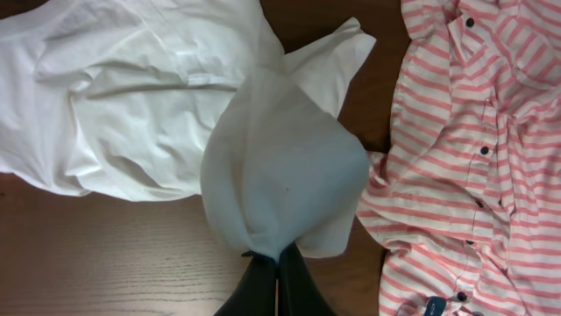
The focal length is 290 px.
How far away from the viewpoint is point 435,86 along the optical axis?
394 millimetres

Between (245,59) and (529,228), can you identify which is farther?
(529,228)

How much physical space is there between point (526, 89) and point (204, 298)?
0.512 metres

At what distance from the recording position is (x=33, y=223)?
0.339 metres

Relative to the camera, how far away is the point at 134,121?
0.325m

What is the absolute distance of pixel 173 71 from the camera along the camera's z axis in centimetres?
35.3

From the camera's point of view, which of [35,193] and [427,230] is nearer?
[35,193]

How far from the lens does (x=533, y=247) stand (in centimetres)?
44.5

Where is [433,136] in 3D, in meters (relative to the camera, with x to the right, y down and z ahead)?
(0.213, -0.027, 0.387)

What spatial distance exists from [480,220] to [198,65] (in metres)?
0.437

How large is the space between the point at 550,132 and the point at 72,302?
68.2 cm

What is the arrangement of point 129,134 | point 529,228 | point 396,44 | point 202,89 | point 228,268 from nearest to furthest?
1. point 129,134
2. point 202,89
3. point 228,268
4. point 396,44
5. point 529,228

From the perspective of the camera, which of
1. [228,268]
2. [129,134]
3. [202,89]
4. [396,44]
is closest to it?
[129,134]

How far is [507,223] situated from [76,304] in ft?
1.941

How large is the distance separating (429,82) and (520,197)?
22.4 cm

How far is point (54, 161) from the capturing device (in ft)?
1.109

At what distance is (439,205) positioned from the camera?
39.6 centimetres

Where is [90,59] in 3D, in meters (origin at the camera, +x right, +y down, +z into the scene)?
(-0.224, -0.116, 0.338)

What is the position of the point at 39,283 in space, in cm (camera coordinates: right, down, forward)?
(-28.9, 15.4, 34.2)

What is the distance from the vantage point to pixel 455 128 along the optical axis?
406 millimetres

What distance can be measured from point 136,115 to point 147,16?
0.408 ft

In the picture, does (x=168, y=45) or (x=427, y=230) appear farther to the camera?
(x=427, y=230)

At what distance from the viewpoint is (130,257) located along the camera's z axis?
0.358m
